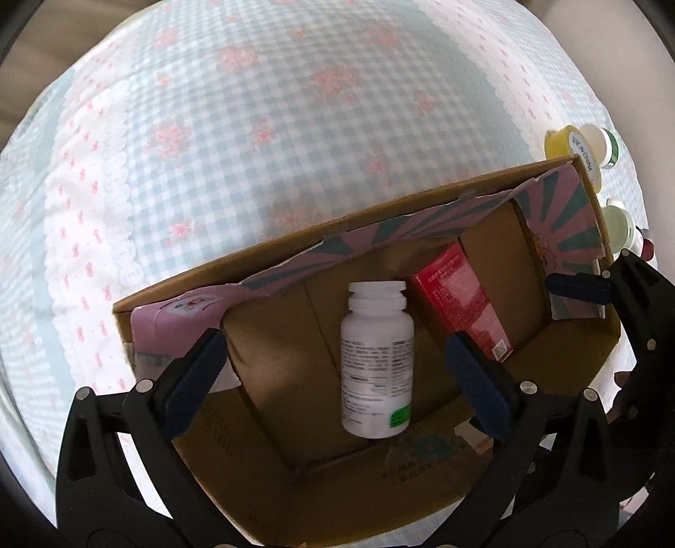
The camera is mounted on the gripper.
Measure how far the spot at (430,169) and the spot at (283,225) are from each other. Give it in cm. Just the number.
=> 13.4
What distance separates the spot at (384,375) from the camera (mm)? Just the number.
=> 151
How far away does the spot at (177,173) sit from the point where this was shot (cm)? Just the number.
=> 18.2
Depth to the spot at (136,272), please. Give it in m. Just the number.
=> 0.176
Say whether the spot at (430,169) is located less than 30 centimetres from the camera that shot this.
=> Yes
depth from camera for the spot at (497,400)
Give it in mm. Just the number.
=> 64
